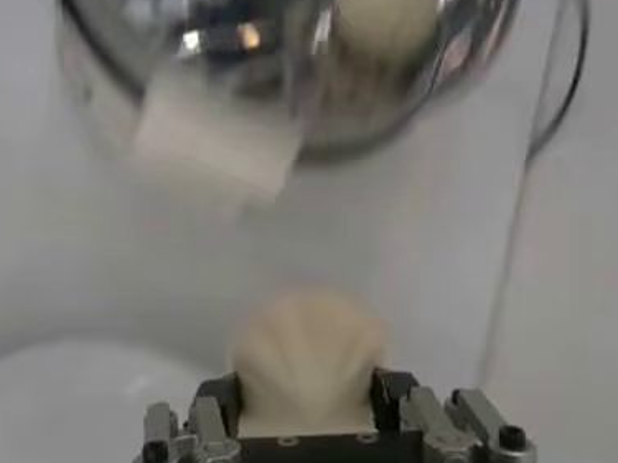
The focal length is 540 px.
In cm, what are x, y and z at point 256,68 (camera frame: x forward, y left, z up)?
(35.5, 3.5, 10.5)

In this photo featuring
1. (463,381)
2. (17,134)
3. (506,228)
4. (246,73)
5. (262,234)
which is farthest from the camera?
(506,228)

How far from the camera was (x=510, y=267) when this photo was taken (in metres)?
0.595

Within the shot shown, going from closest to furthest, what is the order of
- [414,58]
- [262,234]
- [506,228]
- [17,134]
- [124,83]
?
[124,83], [414,58], [17,134], [262,234], [506,228]

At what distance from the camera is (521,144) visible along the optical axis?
64.6 centimetres

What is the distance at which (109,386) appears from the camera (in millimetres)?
406

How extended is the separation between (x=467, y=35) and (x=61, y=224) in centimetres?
33.4

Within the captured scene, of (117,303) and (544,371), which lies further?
(544,371)

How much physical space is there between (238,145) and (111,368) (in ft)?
0.732

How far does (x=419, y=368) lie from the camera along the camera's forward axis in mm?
540

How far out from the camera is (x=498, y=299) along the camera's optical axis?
23.10 inches

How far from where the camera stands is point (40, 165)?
16.87 inches

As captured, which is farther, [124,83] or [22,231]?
[22,231]

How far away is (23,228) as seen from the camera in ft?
1.358

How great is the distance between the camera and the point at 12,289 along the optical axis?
402 millimetres

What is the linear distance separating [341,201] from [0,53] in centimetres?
32.2

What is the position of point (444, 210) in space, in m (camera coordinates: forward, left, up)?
(0.588, -0.142, 0.022)

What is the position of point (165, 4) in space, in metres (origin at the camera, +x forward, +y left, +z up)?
(0.337, 0.089, 0.139)

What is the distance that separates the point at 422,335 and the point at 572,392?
198mm

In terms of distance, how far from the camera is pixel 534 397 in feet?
1.878

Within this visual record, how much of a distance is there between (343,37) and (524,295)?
350 millimetres
